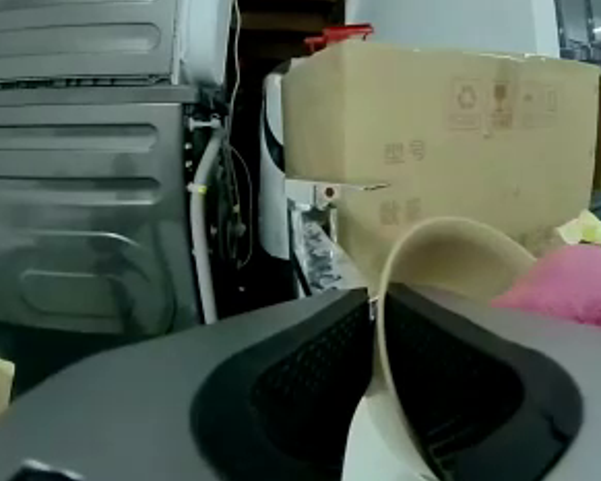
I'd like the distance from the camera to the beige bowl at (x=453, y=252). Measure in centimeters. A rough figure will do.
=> 14 cm
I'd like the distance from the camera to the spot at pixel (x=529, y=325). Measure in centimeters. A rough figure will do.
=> 7 cm
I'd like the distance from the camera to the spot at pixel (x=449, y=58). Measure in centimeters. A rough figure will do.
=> 30 cm
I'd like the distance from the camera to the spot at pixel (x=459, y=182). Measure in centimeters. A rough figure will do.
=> 37 cm
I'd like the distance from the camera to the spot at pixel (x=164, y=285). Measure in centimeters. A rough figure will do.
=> 62 cm
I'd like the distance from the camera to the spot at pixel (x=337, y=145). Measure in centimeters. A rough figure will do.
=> 35 cm
